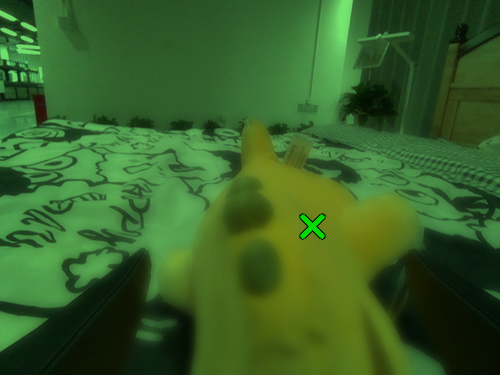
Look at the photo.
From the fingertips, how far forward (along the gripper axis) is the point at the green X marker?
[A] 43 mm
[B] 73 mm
[A]
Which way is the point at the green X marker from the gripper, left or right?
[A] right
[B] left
[A]
